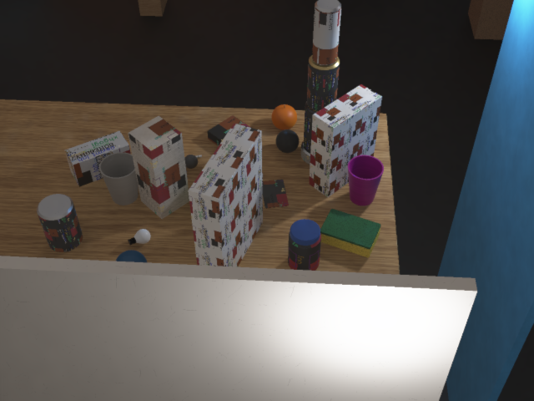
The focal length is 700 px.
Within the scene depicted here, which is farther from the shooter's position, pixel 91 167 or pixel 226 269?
pixel 91 167

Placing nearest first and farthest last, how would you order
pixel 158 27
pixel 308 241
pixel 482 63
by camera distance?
pixel 308 241 → pixel 482 63 → pixel 158 27

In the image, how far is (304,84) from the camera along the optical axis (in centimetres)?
310.8

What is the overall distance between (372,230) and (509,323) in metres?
0.357

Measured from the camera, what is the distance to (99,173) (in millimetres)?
1641

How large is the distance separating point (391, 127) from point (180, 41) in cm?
111.9

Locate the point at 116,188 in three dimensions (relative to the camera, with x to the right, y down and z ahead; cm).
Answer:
(-33.0, -2.7, 154.6)

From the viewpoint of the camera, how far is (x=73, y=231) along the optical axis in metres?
1.472

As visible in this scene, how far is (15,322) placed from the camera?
3.235 feet

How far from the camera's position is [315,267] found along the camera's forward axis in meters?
1.452

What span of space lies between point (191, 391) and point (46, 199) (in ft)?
1.900

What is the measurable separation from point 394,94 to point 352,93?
1576mm

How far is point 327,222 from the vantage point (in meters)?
1.511

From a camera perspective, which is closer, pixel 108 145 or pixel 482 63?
pixel 108 145

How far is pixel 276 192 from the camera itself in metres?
1.621

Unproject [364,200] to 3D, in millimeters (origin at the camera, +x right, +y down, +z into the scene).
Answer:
(217, -1, 1573)

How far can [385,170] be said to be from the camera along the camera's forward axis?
5.485 ft
